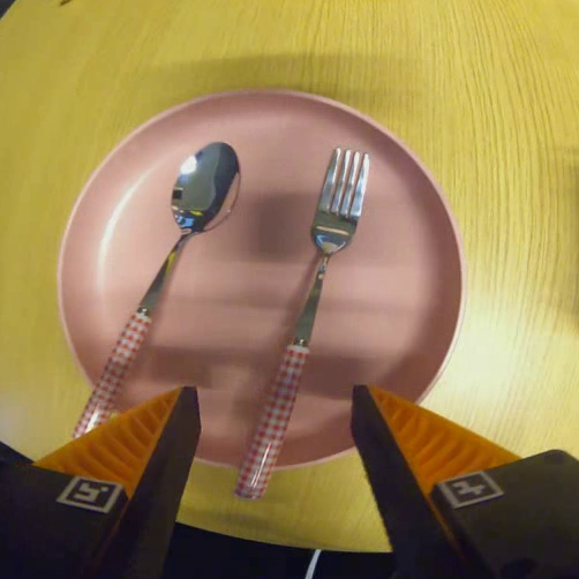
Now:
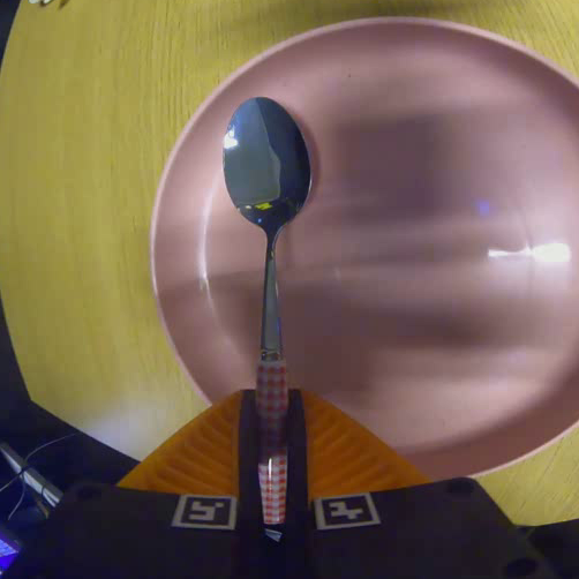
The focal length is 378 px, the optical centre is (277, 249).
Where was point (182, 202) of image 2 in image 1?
[98, 199]
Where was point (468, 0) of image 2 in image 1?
[371, 90]
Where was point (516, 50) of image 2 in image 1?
[389, 134]
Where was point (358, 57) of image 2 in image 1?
[271, 118]
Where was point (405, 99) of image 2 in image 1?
[294, 158]
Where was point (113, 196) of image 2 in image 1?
[39, 184]
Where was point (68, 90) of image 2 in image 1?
[36, 81]
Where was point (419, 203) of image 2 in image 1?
[280, 237]
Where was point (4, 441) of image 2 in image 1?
out of view
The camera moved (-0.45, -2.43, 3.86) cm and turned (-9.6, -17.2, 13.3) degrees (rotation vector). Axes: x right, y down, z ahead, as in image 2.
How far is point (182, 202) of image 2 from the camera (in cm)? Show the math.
Same point in image 1: (98, 199)
Lens distortion: too large to triangulate
Depth ≈ 17.6 cm
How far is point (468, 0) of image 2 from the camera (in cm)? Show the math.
Same point in image 1: (371, 90)
Lens distortion: too large to triangulate
Depth ≈ 12.0 cm
